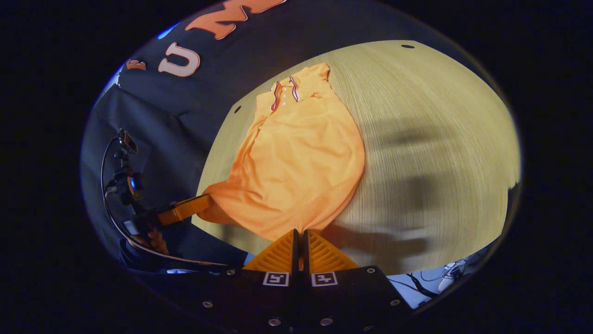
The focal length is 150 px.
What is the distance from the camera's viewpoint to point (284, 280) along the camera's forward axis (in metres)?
0.060

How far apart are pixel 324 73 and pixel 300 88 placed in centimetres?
8.4

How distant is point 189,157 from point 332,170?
3.386 ft

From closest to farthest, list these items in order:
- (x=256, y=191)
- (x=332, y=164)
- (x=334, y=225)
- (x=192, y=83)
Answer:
(x=334, y=225) < (x=332, y=164) < (x=256, y=191) < (x=192, y=83)

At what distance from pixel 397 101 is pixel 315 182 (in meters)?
0.197

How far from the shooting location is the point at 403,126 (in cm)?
15.6

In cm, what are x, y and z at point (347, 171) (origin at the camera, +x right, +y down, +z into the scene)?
(6.1, 0.1, 17.2)

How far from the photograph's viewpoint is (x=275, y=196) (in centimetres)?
21.1

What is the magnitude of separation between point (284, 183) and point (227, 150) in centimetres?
33.6

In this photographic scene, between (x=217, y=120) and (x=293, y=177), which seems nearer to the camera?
(x=293, y=177)

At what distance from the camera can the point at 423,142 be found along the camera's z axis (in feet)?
0.434

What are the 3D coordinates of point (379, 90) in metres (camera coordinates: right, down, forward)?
(0.148, -0.163, 0.201)

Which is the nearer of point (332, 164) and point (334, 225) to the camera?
point (334, 225)

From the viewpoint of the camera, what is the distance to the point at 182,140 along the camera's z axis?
76.0 centimetres

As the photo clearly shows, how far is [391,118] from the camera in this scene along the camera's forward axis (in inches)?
6.74

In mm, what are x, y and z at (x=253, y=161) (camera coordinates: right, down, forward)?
(-86, -21, 285)

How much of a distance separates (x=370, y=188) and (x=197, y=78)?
35.59 inches

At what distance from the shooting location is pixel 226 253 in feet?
2.824

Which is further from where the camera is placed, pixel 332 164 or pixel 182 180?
pixel 182 180

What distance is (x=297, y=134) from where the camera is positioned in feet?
0.804

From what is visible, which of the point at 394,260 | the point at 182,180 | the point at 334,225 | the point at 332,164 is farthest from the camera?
the point at 182,180

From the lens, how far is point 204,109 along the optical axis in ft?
2.300

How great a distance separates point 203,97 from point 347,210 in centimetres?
93.5
